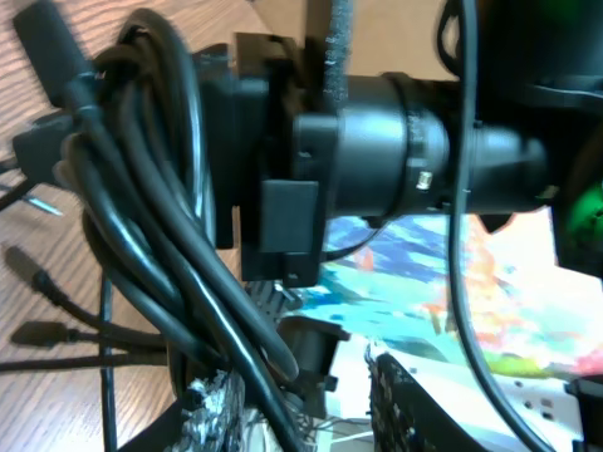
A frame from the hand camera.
Q1. Compute the depth of the surface at (x=285, y=206) in camera coordinates.
(A) 125 mm (B) 12 mm (C) 26 mm (D) 58 mm
A1. A

Q2. Compute the depth of the surface at (x=173, y=247) in camera coordinates.
(A) 89 mm (B) 133 mm
A2. A

Q3. Compute the depth of the surface at (x=380, y=289) in camera coordinates.
(A) 132 mm (B) 1201 mm (C) 575 mm (D) 275 mm
A3. B

Q4. Compute the depth of the surface at (x=352, y=109) in camera coordinates.
(A) 279 mm (B) 144 mm
A4. B

Q5. Compute the depth of the surface at (x=163, y=372) in camera coordinates.
(A) 424 mm (B) 635 mm
A5. A

Q6. Compute the depth of the surface at (x=475, y=320) in camera coordinates.
(A) 1182 mm (B) 752 mm
A6. A

Q7. Tell me how far into the scene the surface at (x=298, y=340) sits, measured from the camera.
(A) 514 mm (B) 364 mm
A7. B

